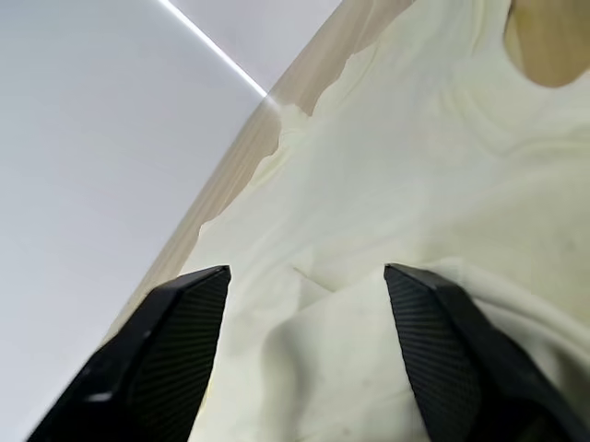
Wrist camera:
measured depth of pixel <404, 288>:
0.085 meters
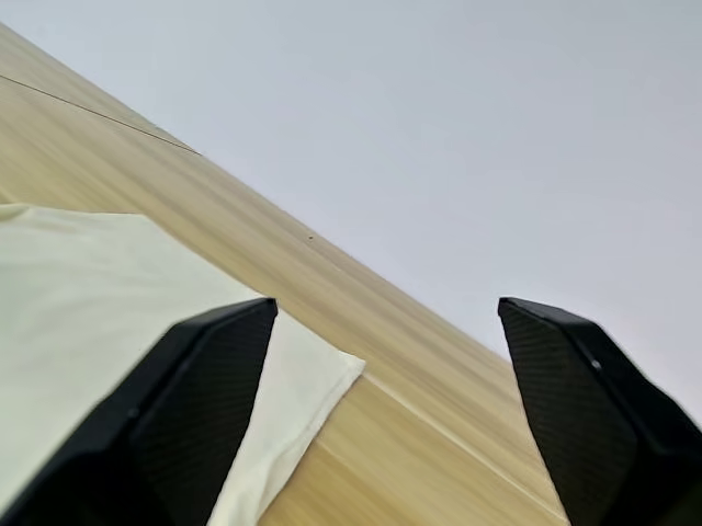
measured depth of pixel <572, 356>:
0.063 meters
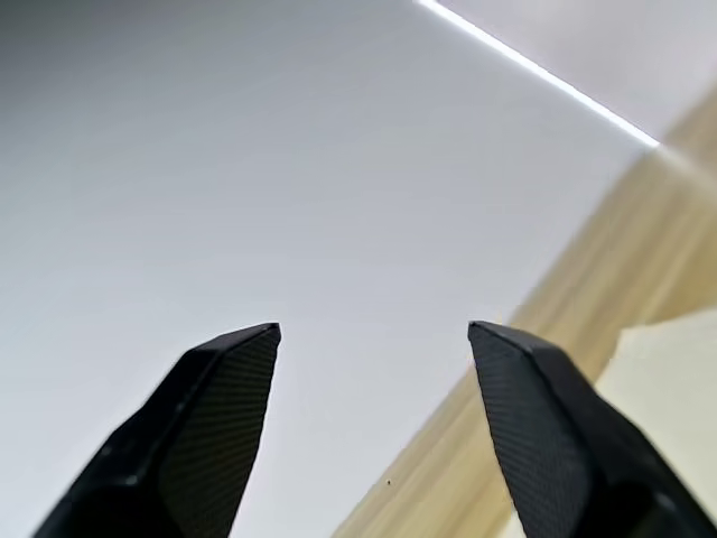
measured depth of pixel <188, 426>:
0.057 meters
